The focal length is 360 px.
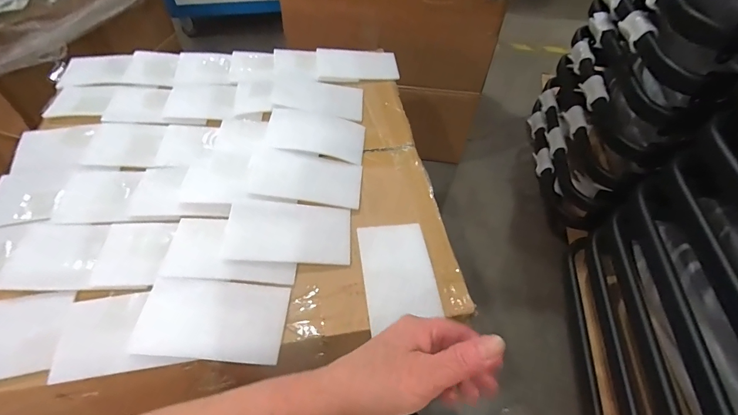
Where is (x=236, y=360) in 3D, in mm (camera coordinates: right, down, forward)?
(-130, 150, 357)

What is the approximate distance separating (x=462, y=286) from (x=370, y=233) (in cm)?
12.5

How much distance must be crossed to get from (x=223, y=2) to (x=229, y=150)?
1.709 meters

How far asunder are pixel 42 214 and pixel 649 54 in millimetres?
1060

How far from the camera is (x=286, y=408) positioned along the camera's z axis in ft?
0.708

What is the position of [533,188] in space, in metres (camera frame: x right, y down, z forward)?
(0.571, -0.066, 1.251)

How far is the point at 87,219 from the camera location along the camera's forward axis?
435 millimetres

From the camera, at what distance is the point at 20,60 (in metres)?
0.809

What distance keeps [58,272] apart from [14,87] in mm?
722

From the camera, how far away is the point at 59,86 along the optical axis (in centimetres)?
59.2

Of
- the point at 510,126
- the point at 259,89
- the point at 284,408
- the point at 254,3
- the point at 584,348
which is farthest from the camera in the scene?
the point at 254,3

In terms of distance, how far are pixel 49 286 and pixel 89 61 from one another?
0.440 m

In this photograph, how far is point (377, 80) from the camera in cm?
64.8

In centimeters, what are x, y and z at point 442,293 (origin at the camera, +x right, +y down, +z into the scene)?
(8.2, 9.5, 40.1)

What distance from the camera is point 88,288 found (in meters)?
0.389

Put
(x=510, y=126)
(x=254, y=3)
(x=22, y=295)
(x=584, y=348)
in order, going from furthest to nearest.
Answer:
1. (x=254, y=3)
2. (x=510, y=126)
3. (x=584, y=348)
4. (x=22, y=295)

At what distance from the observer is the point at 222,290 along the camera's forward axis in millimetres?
394

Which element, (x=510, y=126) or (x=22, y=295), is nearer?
(x=22, y=295)

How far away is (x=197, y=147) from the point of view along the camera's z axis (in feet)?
1.665

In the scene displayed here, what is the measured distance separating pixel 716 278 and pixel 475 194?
0.715 m

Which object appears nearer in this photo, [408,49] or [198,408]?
[198,408]

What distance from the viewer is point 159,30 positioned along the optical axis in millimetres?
1220
